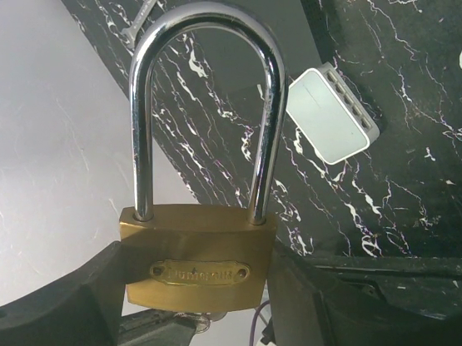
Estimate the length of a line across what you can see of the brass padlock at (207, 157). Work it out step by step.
Physical size: about 4.7 cm
Edges: (133, 153), (274, 162)
Size in the image = sqrt((274 - 133)^2 + (162 - 153)^2) = 141 px
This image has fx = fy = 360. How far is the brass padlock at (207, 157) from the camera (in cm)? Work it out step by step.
Distance = focal length * physical size / size in the image = 360 * 4.7 / 141 = 12.0 cm
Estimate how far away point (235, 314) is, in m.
0.894
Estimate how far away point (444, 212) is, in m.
0.380
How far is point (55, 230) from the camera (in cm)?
72.1
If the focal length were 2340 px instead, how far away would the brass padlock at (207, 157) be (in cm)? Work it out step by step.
Distance = focal length * physical size / size in the image = 2340 * 4.7 / 141 = 78.0 cm
